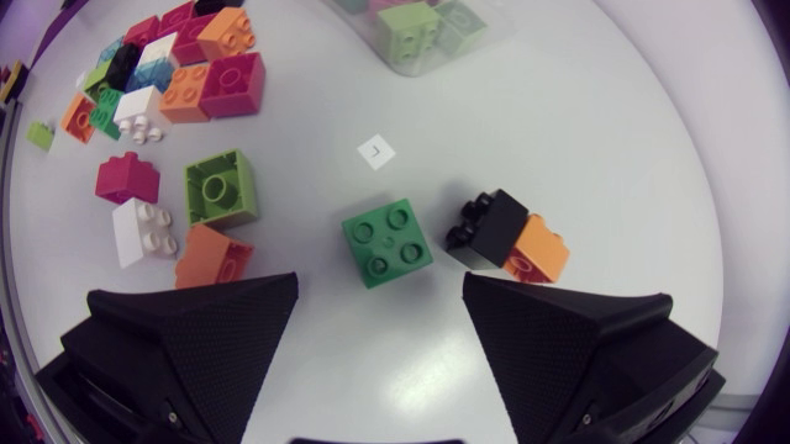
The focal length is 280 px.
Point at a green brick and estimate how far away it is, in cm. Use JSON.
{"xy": [389, 244], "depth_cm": 11.9}
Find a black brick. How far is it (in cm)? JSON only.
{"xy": [485, 227], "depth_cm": 11.4}
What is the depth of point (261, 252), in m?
0.131
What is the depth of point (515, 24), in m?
0.194
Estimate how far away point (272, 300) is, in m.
0.083
